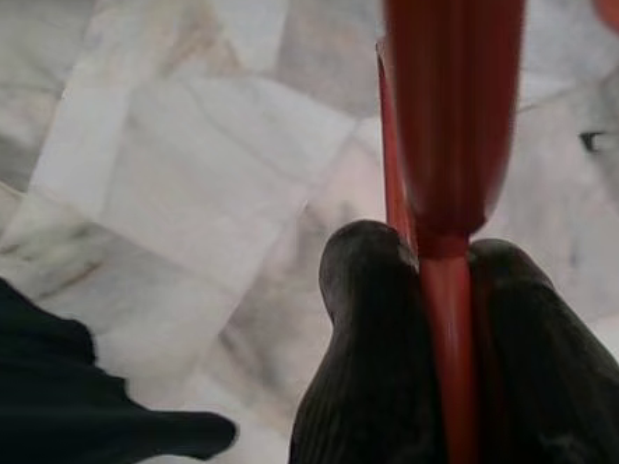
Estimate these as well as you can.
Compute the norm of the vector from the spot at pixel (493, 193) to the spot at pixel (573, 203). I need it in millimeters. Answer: Looks like 737 millimeters.
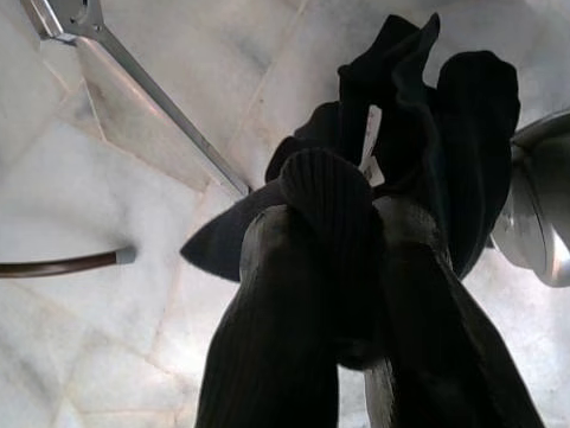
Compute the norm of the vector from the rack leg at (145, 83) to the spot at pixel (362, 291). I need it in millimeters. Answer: Looks like 430 millimeters.
